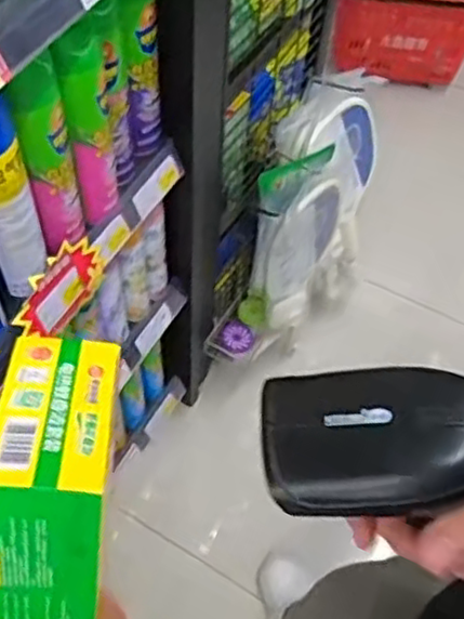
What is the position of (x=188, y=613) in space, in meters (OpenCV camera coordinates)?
(-0.082, 0.550, 1.334)

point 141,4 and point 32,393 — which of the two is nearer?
point 32,393

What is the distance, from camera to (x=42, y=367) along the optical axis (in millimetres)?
384

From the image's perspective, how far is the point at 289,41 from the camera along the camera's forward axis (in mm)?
1168

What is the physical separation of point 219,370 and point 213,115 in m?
0.784

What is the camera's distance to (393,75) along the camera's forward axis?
84.95 inches

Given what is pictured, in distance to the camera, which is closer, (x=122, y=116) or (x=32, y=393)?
(x=32, y=393)

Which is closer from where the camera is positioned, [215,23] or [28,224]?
[28,224]

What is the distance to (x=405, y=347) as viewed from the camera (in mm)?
1881

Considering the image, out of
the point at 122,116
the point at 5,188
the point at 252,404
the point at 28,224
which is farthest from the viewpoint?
the point at 252,404

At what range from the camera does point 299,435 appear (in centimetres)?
31.2

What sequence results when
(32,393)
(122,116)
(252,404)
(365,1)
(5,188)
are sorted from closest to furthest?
(32,393) → (5,188) → (122,116) → (252,404) → (365,1)

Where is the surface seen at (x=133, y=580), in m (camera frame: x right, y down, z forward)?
(-0.184, 0.498, 1.338)

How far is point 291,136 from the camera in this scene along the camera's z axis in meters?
1.325

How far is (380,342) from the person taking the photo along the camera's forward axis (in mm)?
1867

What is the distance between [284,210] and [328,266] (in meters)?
0.354

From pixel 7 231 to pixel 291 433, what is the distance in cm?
50.7

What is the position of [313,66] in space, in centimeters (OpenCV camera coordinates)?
(14.3, -43.7, 131.2)

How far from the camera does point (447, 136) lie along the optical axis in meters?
2.240

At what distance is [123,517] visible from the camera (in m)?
1.456

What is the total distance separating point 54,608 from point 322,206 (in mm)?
1048

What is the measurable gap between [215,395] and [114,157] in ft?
3.163

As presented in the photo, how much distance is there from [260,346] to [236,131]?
49.4cm
